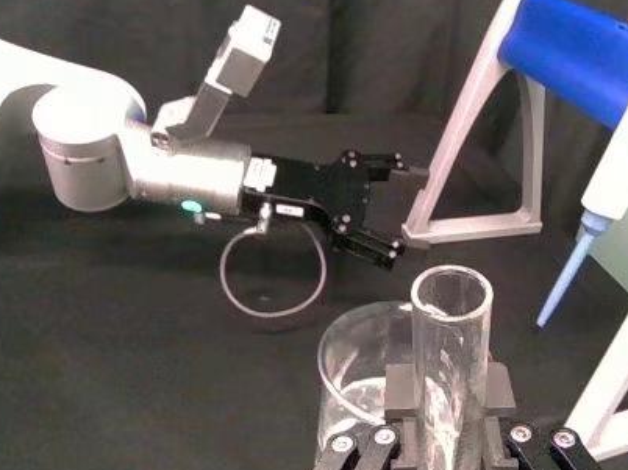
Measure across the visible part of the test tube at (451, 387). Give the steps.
True size: about 1.6 cm
Edges: (414, 387), (486, 387)
Size in the image = 486 - 414 = 72 px
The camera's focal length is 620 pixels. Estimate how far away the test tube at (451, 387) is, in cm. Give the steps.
Depth = focal length * true size / size in the image = 620 * 1.6 / 72 = 13.8 cm
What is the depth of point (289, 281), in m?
0.562
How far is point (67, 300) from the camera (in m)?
0.502
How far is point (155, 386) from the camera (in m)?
0.438
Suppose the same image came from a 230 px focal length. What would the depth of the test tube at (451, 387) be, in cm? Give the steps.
Depth = focal length * true size / size in the image = 230 * 1.6 / 72 = 5.1 cm
